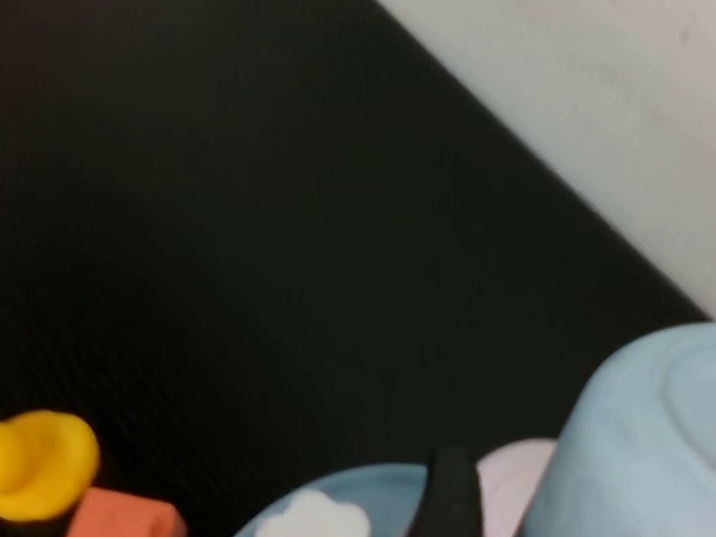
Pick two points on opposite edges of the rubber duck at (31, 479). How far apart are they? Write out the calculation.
Physical size ~ 4.8 cm
Endpoints: (31, 411), (31, 520)
Size in the image = 520 - 411 = 109 px
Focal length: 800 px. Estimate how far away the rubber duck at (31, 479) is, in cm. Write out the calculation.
Distance = focal length * physical size / size in the image = 800 * 4.8 / 109 = 35.2 cm
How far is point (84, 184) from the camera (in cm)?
45.9
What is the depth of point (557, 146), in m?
0.483
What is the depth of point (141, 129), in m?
0.483
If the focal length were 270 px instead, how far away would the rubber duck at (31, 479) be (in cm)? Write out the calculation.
Distance = focal length * physical size / size in the image = 270 * 4.8 / 109 = 11.9 cm
